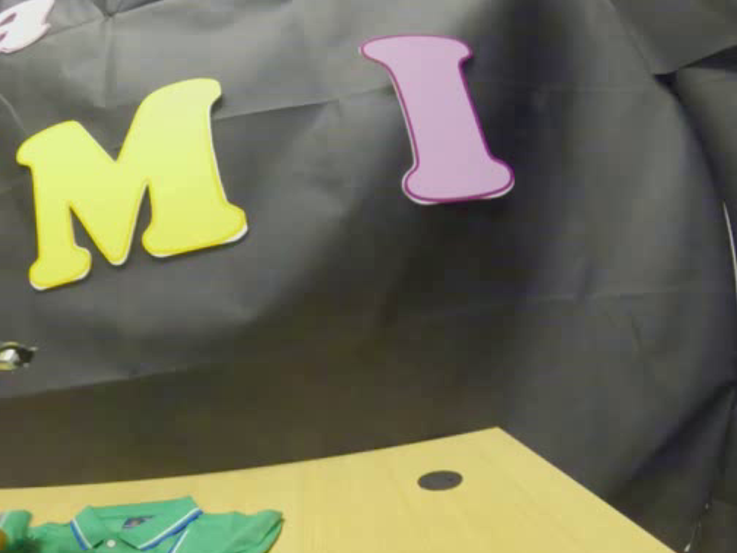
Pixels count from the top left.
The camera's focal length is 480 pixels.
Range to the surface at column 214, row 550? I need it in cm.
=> 35.5 cm.
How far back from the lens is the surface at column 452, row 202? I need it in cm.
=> 61.0 cm.
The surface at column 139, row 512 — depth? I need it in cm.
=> 44.5 cm.
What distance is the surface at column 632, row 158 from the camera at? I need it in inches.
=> 24.4 in.
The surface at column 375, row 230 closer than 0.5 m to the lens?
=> No.
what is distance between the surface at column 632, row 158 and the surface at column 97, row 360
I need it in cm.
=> 86.3 cm.
